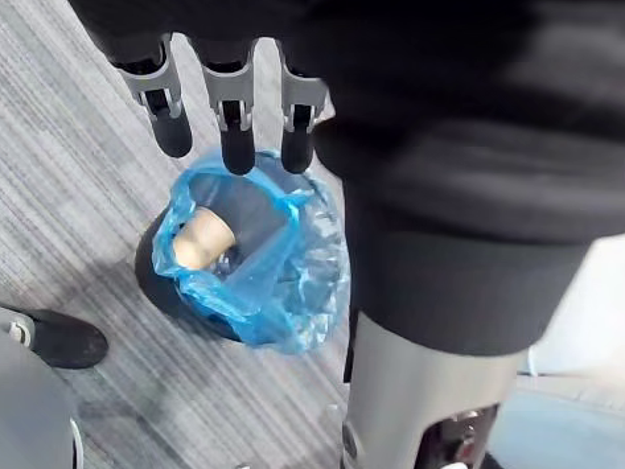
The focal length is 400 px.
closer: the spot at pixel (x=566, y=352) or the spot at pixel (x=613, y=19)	The spot at pixel (x=613, y=19)
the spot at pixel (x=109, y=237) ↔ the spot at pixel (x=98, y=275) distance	5.6 cm
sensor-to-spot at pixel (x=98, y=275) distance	56.8 cm
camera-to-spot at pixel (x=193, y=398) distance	61.5 cm
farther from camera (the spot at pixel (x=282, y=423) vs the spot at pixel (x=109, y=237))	The spot at pixel (x=282, y=423)
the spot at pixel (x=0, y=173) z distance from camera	52.8 cm
